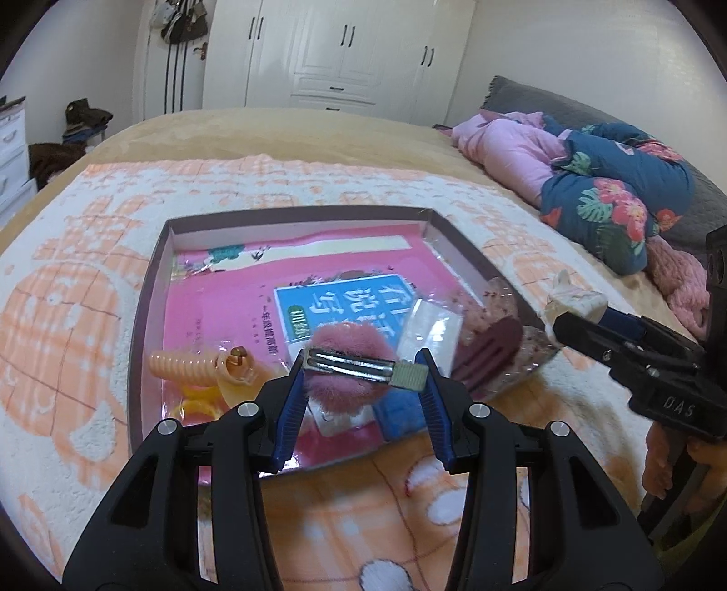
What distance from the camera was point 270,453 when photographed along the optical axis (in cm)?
6.2

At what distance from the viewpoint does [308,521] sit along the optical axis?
10.5 centimetres

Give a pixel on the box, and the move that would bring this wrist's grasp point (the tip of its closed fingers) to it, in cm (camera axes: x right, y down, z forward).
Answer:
(150, 273), offset (-15.7, -4.7, 3.3)

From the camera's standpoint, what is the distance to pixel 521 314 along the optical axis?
231mm

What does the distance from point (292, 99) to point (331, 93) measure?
34.7 centimetres

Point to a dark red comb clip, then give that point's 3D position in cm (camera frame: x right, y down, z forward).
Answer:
(489,355), at (8.9, 4.6, 18.1)

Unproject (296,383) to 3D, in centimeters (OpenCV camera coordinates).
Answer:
(-2.3, 3.3, 9.3)

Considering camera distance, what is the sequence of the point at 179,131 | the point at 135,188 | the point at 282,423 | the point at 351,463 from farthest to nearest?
the point at 179,131 → the point at 135,188 → the point at 351,463 → the point at 282,423

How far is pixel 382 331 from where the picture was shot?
0.705 feet

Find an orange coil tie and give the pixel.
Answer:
[191,366]

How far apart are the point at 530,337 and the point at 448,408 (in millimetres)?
177

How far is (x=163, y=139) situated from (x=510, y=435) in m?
0.914

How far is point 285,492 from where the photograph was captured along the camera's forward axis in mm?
116

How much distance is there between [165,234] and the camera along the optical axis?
202 millimetres

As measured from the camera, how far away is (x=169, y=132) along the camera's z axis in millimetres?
631

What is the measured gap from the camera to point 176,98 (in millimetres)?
1876

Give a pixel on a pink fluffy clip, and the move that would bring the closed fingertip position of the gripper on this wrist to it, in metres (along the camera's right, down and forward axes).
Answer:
[348, 371], offset (-0.005, -0.006, -0.033)

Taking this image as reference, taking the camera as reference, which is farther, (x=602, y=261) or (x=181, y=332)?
(x=602, y=261)

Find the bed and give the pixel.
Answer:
(91, 218)

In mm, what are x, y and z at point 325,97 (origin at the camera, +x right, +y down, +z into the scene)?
(-340, -1710, 2047)

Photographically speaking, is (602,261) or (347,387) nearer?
(347,387)

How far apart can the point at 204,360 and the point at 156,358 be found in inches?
1.47
